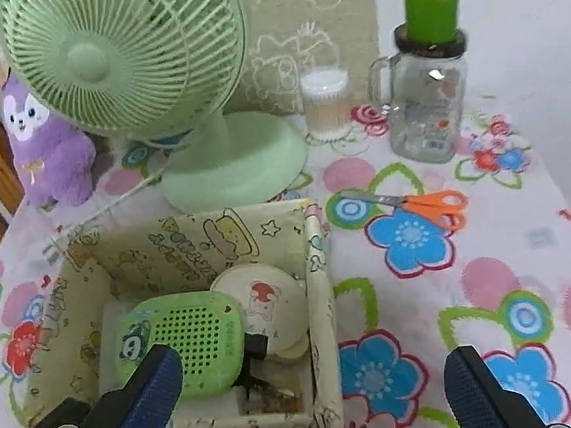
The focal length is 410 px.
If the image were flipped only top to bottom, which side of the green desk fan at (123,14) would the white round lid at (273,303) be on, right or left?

right

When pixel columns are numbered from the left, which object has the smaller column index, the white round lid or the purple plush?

the purple plush

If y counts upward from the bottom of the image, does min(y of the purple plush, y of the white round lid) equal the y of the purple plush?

no

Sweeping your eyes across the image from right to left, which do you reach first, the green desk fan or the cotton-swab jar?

the cotton-swab jar

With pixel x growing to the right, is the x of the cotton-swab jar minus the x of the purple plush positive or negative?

positive

